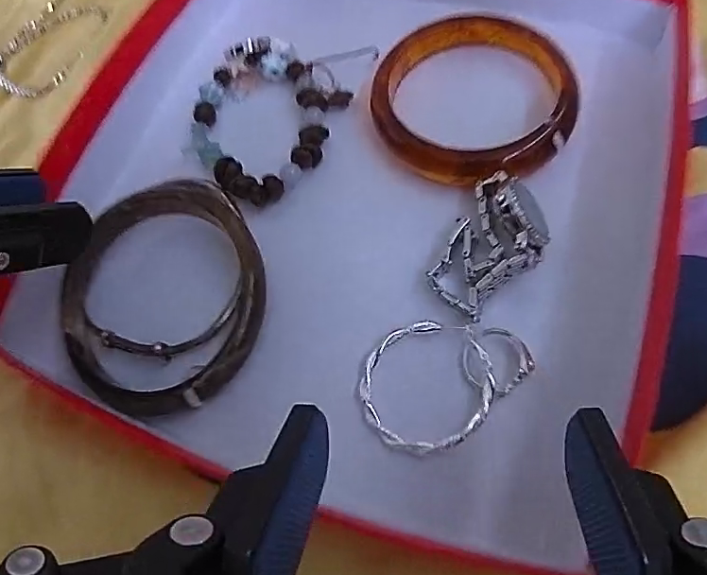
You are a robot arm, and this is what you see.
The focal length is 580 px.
As for the spot at pixel (83, 430) and the spot at pixel (215, 48), the farther away is the spot at pixel (215, 48).
Relative to the camera, the spot at pixel (76, 444) sits at a depth of 174 millimeters.
The straight-line distance between the spot at pixel (83, 430) and the spot at pixel (691, 561) is 175 millimeters.
The spot at pixel (691, 561) appears at a camera distance of 64 millimeters.
In the comparison between the spot at pixel (536, 346) and the spot at pixel (31, 75), the closer to the camera is the spot at pixel (536, 346).
Seen from the camera, the spot at pixel (516, 40) lies at a depth of 203 millimeters.
